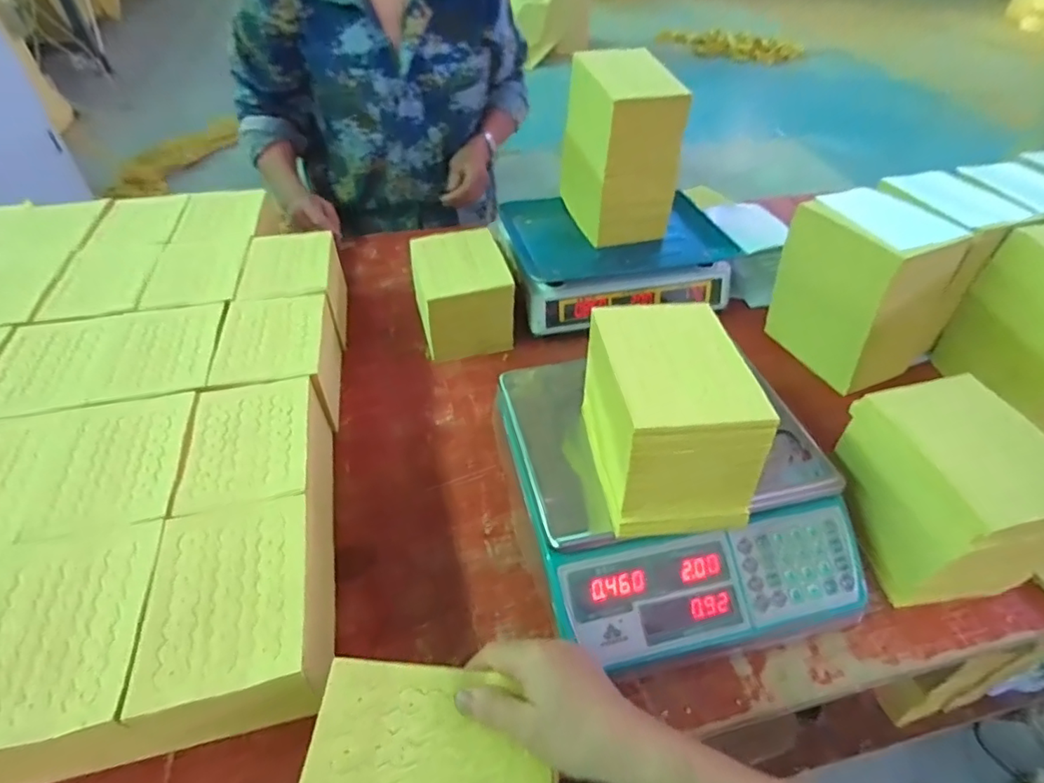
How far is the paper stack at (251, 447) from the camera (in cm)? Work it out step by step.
Opposite edges: (187, 448), (333, 448)
Real size ≈ 15.4 cm
Apparent size = 333 − 187 = 146 px
Focal length ≈ 550 px
Distance = focal length × real size ÷ apparent size = 550 × 15.4 ÷ 146 = 58.0 cm
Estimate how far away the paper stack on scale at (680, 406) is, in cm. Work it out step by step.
Opposite edges: (680, 304), (680, 534)
Real size ≈ 21.3 cm
Apparent size = 534 − 304 = 230 px
Distance = focal length × real size ÷ apparent size = 550 × 21.3 ÷ 230 = 50.9 cm
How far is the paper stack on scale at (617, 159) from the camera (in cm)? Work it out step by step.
Opposite edges: (636, 47), (614, 246)
Real size ≈ 29.8 cm
Apparent size = √((636 − 614)² + (246 − 47)²) = 200 px
Distance = focal length × real size ÷ apparent size = 550 × 29.8 ÷ 200 = 82.0 cm
